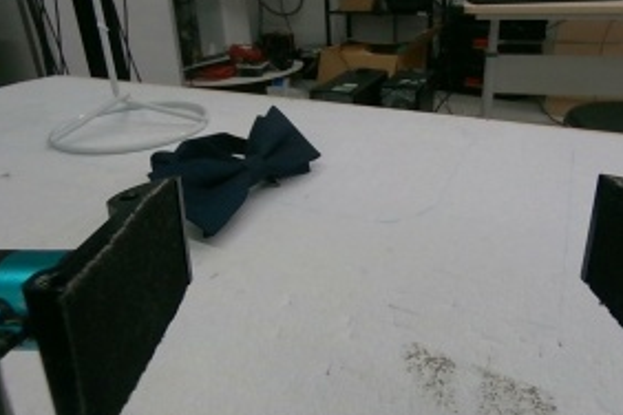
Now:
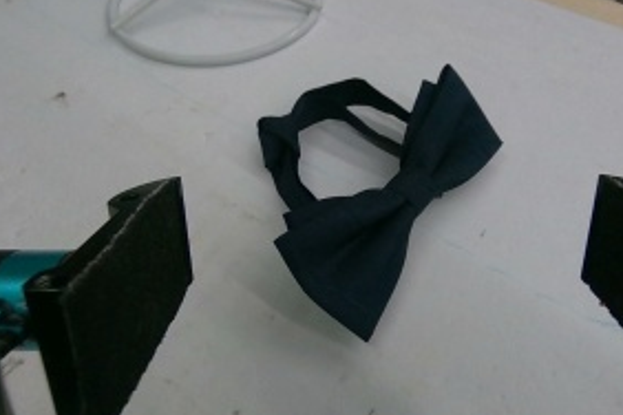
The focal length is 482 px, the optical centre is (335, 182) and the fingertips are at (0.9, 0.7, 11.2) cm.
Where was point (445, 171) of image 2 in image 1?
[274, 158]
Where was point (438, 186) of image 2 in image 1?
[269, 166]
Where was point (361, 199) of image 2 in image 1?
[213, 163]
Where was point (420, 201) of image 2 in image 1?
[254, 169]
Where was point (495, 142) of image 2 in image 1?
[314, 152]
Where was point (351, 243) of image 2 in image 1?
[204, 188]
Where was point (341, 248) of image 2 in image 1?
[196, 189]
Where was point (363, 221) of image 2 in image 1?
[211, 176]
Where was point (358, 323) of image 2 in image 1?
[207, 226]
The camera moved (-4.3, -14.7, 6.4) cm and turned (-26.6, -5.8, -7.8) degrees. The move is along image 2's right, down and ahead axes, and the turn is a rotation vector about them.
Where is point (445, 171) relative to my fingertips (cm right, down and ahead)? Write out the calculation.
Same point in image 1: (274, 158)
Lens distortion: small
Without the rotation = (274, 158) rotated by (26.6, 5.8, 7.8) degrees = (340, -95)
Shift in y = -95 - 171 = -266 px
Pixels from centre = -95 - 182 = -277 px
Depth = (focal length × move down - pixels from centre × move ahead) / shift = (482 × (-14.7) - (-277) × 6.4) / (-266) = (-7085.4 - (-1772.8)) / (-266) = -5312.6 / (-266) = 20.0 cm
Right of the camera = (x - centre x) × depth / focal length = (445 - 335) × 20.0 / 482 = 4.6 cm
Down from the camera = (y - centre y) × depth / focal length = (171 - 182) × 20.0 / 482 = -0.5 cm
From the fingertips = (right, down, depth) - fingertips = (4.6, -0.5, 20.0) - (0.9, 0.7, 11.2) = (3.7, -1.2, 8.8) cm
Between the fingers? no
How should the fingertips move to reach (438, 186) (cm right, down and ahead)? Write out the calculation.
Same point in image 1: (269, 166)
Lens distortion: small
Without the rotation = (269, 166) rotated by (26.6, 5.8, 7.8) degrees = (333, -85)
Shift in y = -85 - 186 = -271 px
Pixels from centre = -85 - 182 = -267 px
Depth = (focal length × move down - pixels from centre × move ahead) / shift = (482 × (-14.7) - (-267) × 6.4) / (-271) = (-7085.4 - (-1708.8)) / (-271) = -5376.6 / (-271) = 19.8 cm
Right of the camera = (x - centre x) × depth / focal length = (438 - 335) × 19.8 / 482 = 4.2 cm
Down from the camera = (y - centre y) × depth / focal length = (186 - 182) × 19.8 / 482 = 0.2 cm
From the fingertips = (right, down, depth) - fingertips = (4.2, 0.2, 19.8) - (0.9, 0.7, 11.2) = (3.3, -0.5, 8.6) cm
Between the fingers? no
